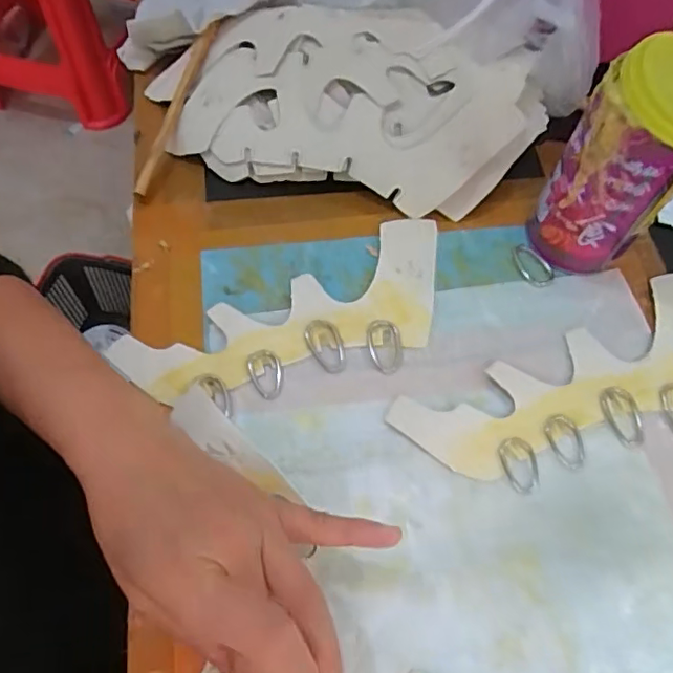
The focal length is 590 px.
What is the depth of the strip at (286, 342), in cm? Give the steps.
Edges: (105, 353), (435, 277)
Real size ≈ 20.9 cm
Apparent size = √((435 − 105)² + (353 − 277)²) = 339 px
Depth = focal length × real size / apparent size = 590 × 20.9 / 339 = 36.4 cm
